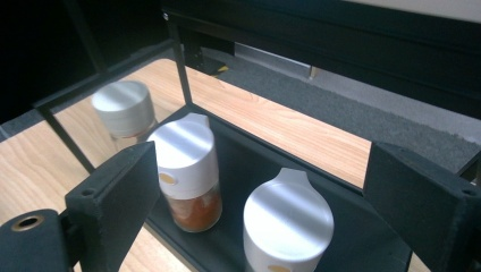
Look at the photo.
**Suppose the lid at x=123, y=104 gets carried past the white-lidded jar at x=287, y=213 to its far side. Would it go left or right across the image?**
Right.

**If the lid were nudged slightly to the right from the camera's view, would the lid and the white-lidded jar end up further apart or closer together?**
Closer together.

